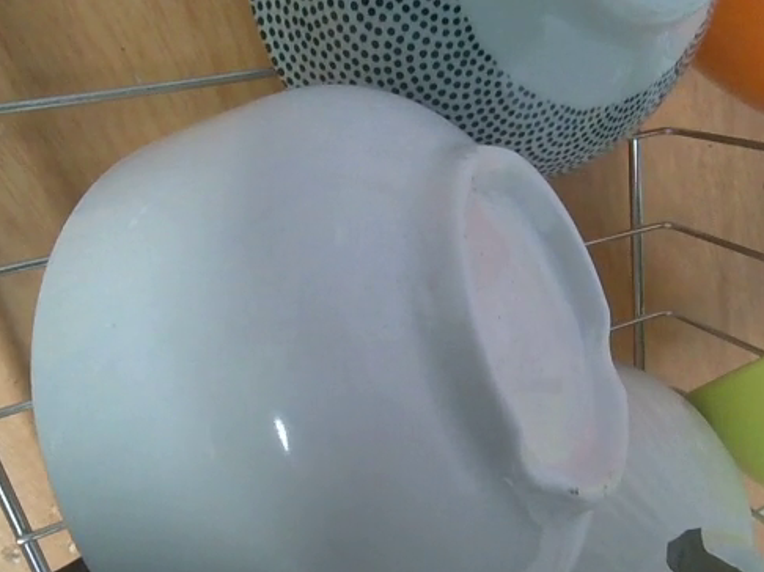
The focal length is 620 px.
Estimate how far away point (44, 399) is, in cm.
7.5
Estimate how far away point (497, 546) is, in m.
0.078
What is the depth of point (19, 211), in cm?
14.6
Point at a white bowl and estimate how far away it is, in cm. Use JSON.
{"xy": [327, 390], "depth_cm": 6.9}
